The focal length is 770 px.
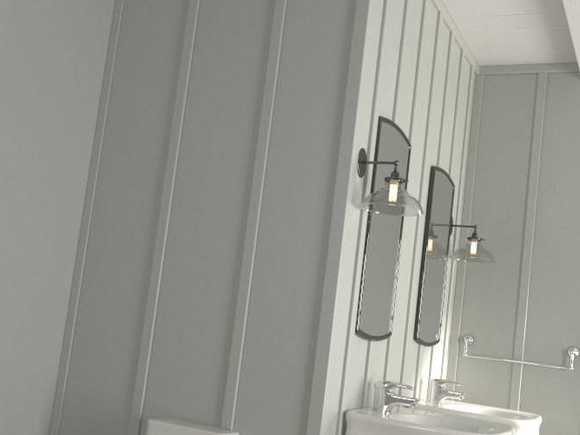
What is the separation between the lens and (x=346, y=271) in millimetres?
2771

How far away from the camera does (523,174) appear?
4.23 m

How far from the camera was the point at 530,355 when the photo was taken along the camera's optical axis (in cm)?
405

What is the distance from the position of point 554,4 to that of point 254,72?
5.00 ft

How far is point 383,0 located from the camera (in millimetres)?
2973

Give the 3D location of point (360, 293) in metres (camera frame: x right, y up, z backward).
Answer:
(0.26, -0.29, -2.86)

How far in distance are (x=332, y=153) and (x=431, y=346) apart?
59.5 inches

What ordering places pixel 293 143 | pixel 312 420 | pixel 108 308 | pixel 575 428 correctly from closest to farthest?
pixel 312 420 < pixel 293 143 < pixel 108 308 < pixel 575 428

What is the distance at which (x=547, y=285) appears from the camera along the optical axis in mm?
4073

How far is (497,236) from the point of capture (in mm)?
4233

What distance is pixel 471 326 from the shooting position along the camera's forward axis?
421 cm

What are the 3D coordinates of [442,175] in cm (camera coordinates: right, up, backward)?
(76, 21, -383)

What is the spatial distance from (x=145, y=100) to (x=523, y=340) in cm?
233

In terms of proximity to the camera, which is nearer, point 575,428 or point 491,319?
point 575,428

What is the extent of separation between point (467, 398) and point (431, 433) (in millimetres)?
1635

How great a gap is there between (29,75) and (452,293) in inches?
96.0

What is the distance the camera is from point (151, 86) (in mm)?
3191

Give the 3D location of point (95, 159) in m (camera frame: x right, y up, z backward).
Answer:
(-0.82, 0.24, -3.24)

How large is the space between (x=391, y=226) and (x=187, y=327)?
923 mm

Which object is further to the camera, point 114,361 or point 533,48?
point 533,48

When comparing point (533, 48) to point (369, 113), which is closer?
point (369, 113)

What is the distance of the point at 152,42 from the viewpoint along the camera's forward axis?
10.6 feet

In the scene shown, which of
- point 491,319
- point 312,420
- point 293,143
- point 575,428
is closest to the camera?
point 312,420
